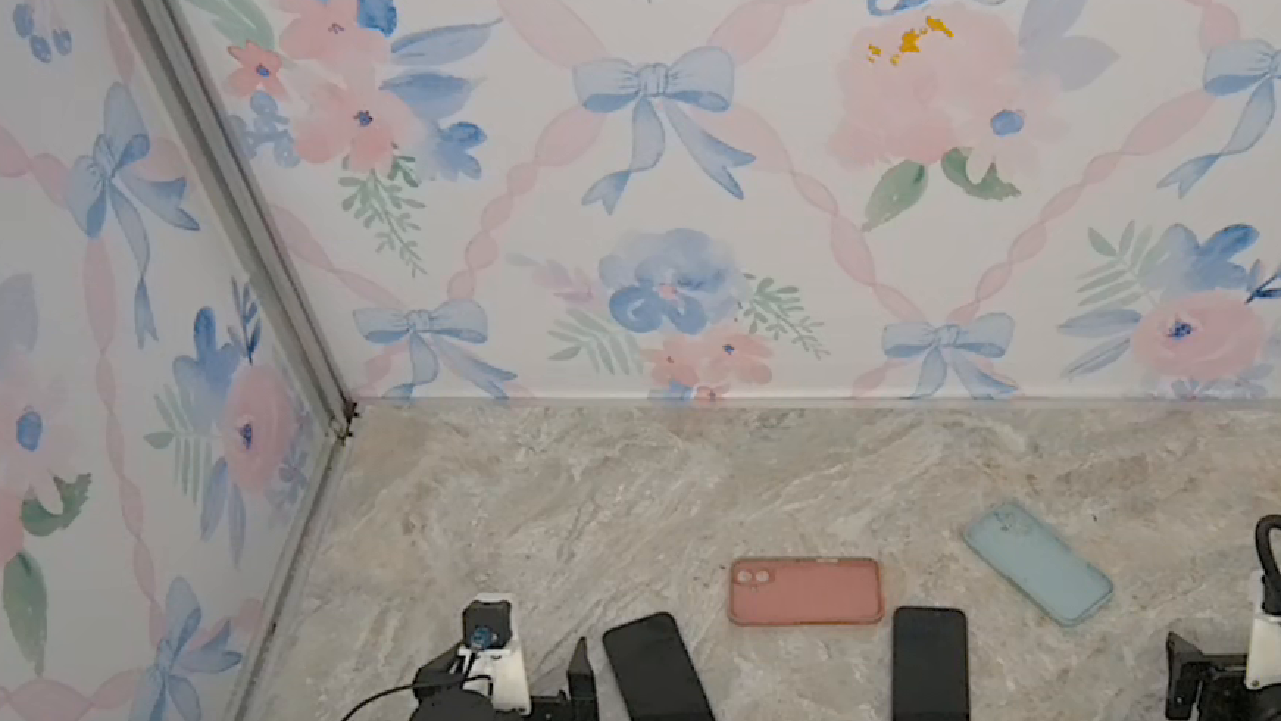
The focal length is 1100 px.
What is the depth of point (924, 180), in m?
1.058
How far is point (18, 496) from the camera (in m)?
0.758
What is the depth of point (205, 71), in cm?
95.1
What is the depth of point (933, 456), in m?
1.198
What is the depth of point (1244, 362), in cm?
123.0
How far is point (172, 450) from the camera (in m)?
0.966
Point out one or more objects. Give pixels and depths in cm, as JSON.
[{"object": "mint green phone case", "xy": [1068, 586], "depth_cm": 109.0}]
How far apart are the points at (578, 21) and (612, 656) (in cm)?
56.0
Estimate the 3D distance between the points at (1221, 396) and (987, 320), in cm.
30.8
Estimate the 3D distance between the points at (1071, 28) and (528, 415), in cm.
68.0
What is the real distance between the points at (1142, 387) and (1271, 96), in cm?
35.5
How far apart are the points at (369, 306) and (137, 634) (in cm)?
42.0
